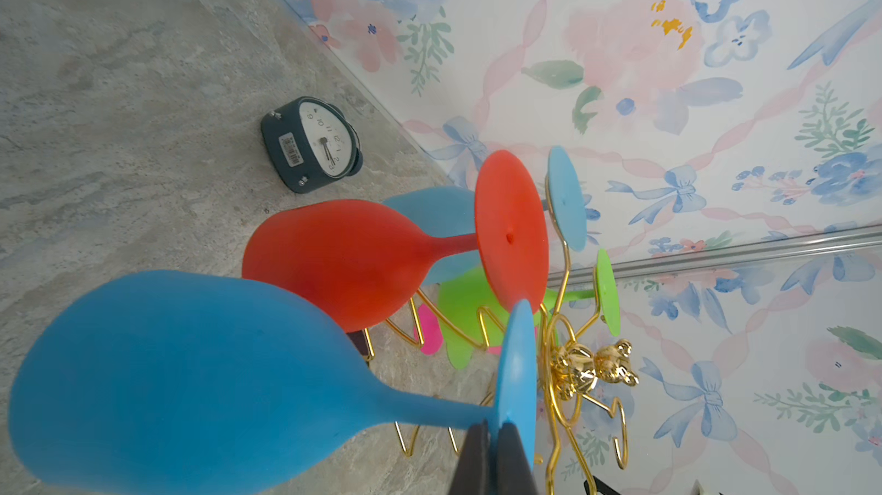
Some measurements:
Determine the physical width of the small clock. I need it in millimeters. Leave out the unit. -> 91
